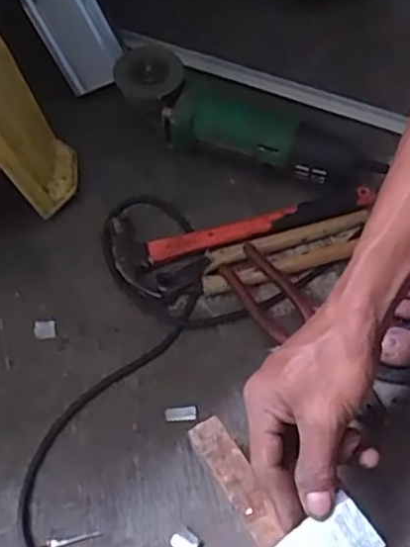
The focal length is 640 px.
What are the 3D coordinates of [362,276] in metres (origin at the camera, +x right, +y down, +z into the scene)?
(0.103, 0.002, 0.414)

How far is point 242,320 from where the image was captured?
0.600 metres

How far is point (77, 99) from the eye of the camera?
72.5 cm

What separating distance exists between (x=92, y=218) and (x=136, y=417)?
0.211 metres

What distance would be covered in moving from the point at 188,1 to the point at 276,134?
24.8 cm

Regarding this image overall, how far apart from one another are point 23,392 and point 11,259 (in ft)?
0.454

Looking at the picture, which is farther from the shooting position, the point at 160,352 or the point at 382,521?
the point at 160,352

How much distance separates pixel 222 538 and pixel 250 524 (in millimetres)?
83

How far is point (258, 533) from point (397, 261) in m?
0.204

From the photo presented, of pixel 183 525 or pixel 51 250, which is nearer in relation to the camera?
pixel 183 525

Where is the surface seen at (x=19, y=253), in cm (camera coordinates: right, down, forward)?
(-18.2, -2.1, 65.8)

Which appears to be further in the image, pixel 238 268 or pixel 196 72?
pixel 196 72

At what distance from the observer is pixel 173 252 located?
0.627 m

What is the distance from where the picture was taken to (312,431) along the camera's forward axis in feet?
1.332

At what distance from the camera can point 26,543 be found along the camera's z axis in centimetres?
52.9

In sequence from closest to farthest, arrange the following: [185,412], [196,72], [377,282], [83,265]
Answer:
[377,282]
[185,412]
[83,265]
[196,72]

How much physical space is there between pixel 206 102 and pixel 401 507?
0.445 metres

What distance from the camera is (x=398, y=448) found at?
1.761ft

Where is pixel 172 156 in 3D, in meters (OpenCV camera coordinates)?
(-0.035, -0.130, 0.716)

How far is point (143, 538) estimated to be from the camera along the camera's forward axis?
0.526 metres

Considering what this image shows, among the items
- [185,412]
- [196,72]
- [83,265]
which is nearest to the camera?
[185,412]

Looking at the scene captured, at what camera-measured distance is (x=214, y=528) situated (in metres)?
0.526

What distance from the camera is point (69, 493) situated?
0.545m
